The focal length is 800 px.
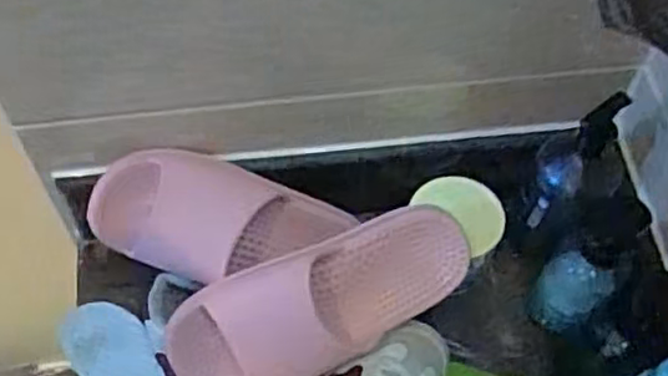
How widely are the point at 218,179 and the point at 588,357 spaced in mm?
335

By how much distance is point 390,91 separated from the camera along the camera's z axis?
0.644 m

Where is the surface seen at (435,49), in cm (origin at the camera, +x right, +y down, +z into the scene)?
(7.4, -10.2, 61.2)

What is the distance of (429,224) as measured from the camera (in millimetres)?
630

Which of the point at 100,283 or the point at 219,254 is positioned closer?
the point at 219,254

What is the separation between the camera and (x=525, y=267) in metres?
0.697

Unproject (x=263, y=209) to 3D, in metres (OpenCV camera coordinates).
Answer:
(-0.060, 0.019, 0.667)

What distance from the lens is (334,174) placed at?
0.709 meters

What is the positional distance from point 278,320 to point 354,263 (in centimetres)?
7.5

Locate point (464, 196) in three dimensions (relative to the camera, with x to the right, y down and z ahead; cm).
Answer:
(10.7, 0.8, 67.8)

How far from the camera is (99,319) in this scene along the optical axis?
69.4 cm

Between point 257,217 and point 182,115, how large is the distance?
4.14 inches

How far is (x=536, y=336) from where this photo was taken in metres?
0.692

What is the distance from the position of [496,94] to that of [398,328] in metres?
0.204

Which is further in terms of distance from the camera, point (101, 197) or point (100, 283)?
point (100, 283)

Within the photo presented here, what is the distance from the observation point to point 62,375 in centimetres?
119.0

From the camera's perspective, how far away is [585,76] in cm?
64.3

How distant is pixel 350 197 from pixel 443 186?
8.7 cm

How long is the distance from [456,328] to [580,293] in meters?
0.121

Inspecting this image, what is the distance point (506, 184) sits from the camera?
0.726m
